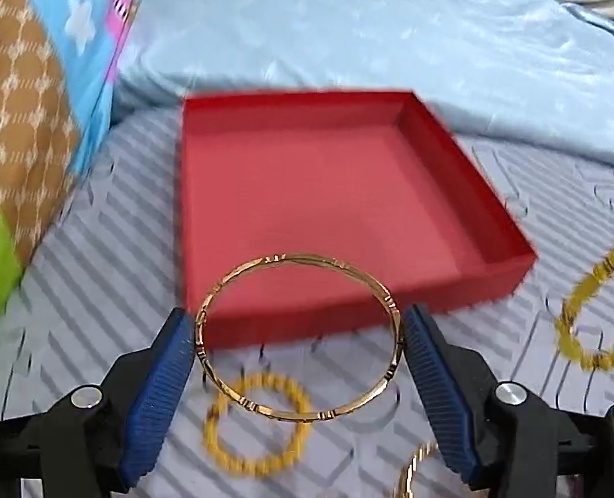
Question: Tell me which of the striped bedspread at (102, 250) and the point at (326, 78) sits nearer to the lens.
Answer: The striped bedspread at (102, 250).

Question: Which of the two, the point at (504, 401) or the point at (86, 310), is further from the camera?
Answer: The point at (86, 310).

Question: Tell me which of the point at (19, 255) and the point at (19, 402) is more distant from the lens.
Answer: The point at (19, 255).

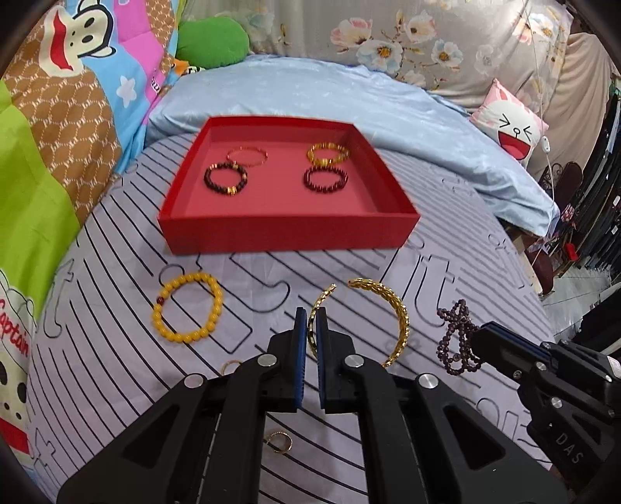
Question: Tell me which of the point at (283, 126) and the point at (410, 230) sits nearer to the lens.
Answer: The point at (410, 230).

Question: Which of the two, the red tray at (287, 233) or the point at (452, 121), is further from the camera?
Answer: The point at (452, 121).

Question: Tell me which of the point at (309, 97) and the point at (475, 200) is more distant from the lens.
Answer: The point at (309, 97).

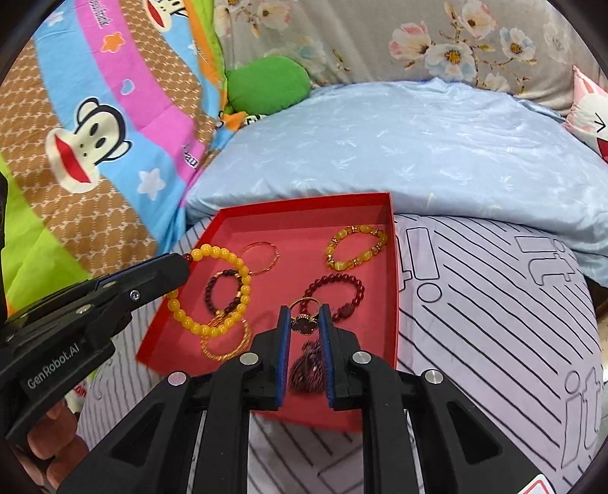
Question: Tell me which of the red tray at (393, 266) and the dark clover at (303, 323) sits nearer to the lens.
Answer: The dark clover.

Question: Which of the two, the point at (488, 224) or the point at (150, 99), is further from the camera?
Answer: The point at (150, 99).

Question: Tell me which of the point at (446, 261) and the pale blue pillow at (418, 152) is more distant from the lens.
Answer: The pale blue pillow at (418, 152).

